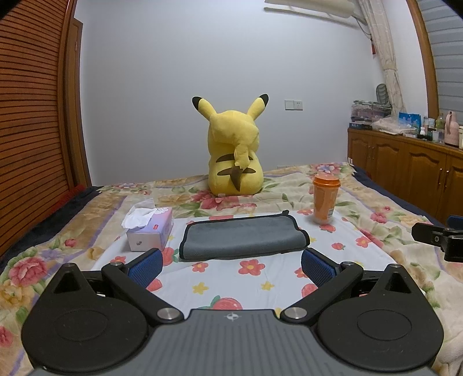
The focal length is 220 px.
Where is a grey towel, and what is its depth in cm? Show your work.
Position in the image: (243, 237)
Opposite edges: (179, 245), (303, 230)
Span in the image = sqrt((303 - 179)^2 + (245 - 230)^2) = 125 px
Physical span: about 29.6 cm
Distance from the camera = focal length * physical span / span in the image = 220 * 29.6 / 125 = 52.1 cm
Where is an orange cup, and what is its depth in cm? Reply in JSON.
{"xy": [325, 199], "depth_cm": 55.8}
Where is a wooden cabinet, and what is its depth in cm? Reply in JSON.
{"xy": [404, 161], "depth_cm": 115.9}
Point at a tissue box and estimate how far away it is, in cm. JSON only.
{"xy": [150, 228], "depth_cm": 48.5}
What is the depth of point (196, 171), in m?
1.868
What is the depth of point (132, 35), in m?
1.338
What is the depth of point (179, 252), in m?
0.458
